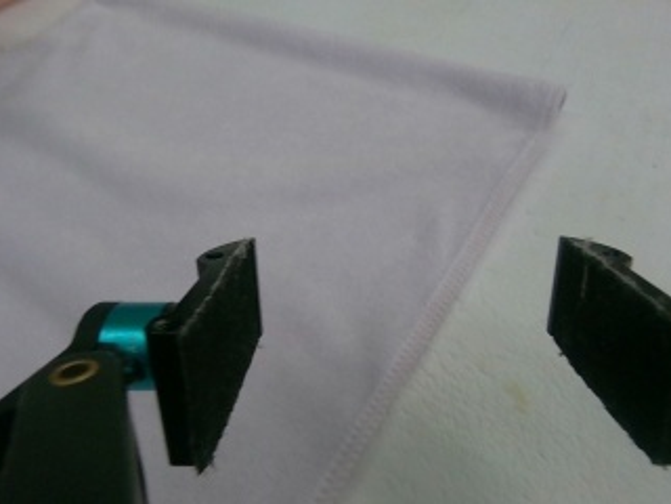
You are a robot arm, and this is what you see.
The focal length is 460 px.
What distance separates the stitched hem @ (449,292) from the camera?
About 178 mm.
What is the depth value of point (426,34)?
About 302 mm.
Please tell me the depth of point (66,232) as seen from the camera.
About 226 mm.
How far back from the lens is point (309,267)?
About 194 mm.
